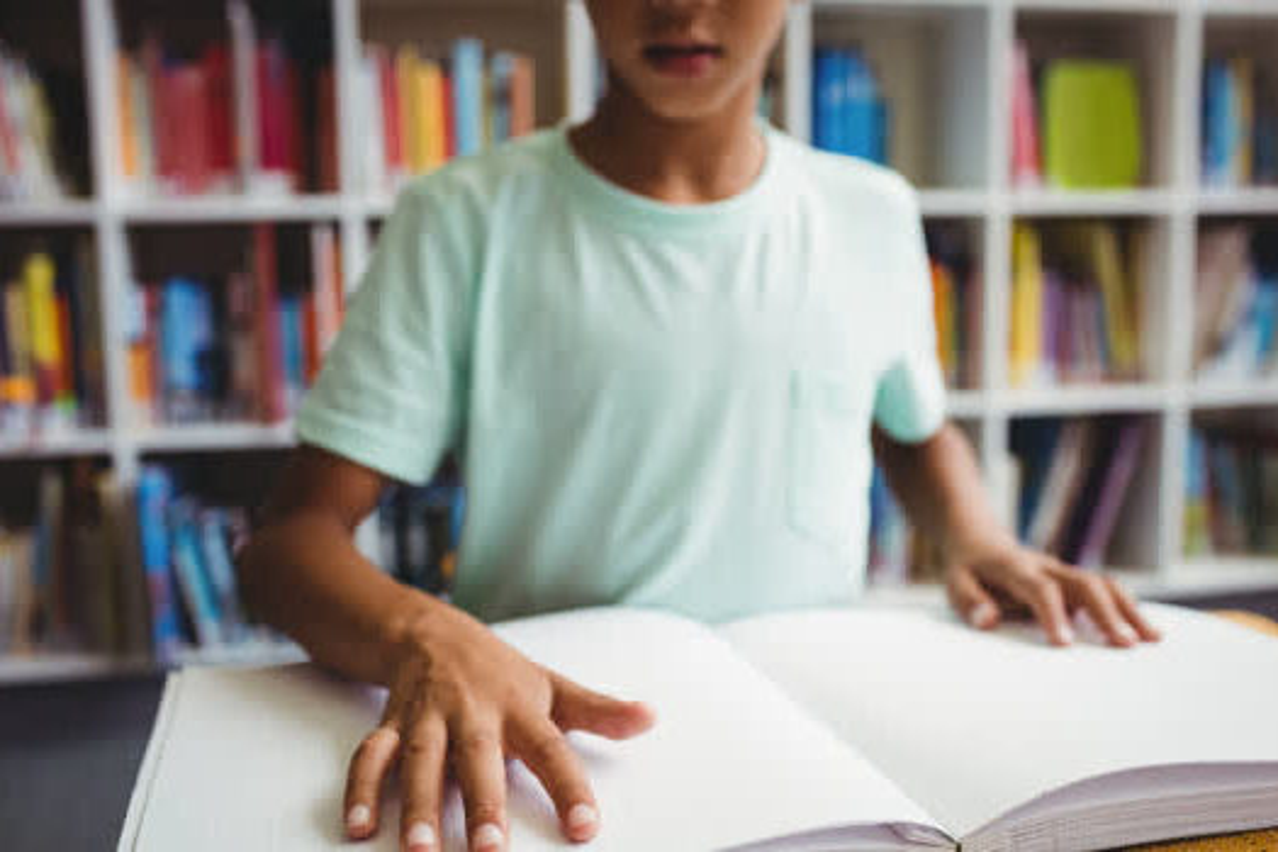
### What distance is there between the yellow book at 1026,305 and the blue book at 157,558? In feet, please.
4.1

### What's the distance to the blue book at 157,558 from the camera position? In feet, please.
8.0

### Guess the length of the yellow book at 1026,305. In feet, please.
0.7

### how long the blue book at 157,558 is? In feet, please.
0.8

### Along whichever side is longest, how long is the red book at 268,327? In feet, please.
0.9

